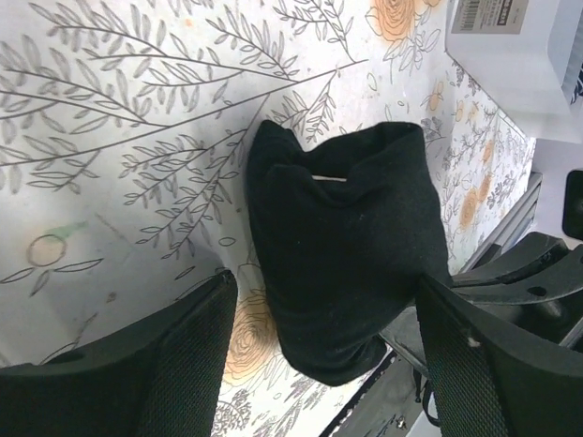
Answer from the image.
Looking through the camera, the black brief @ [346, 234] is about 12.3 cm away.
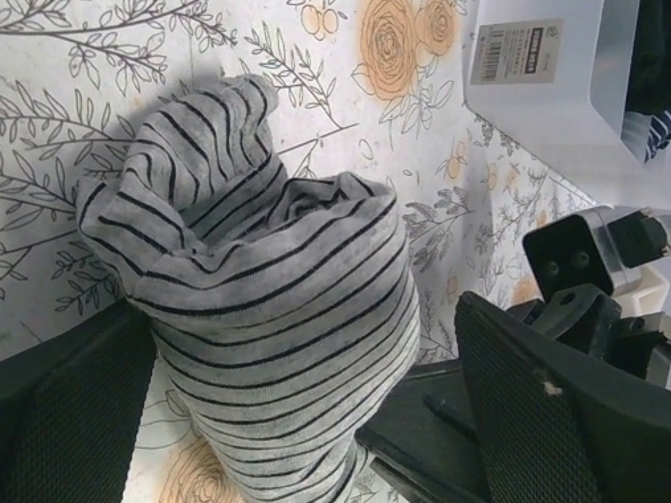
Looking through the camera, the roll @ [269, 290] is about 11.9 cm away.
